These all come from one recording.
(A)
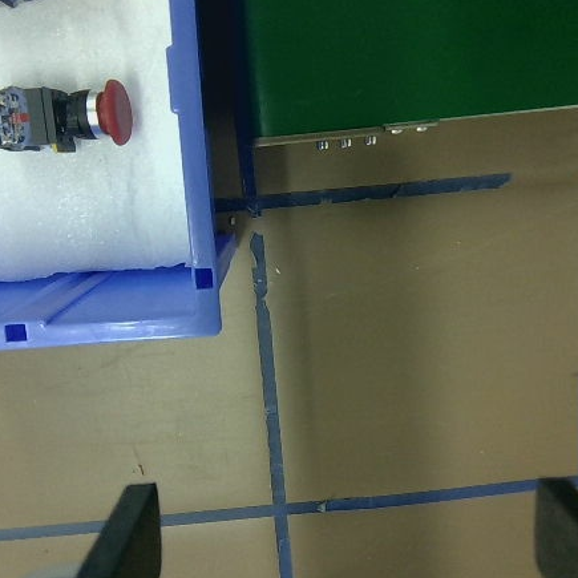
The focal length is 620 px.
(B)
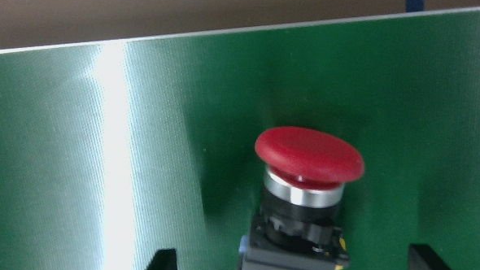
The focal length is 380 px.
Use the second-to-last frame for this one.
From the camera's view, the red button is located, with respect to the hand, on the left.
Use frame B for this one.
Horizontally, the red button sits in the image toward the right.
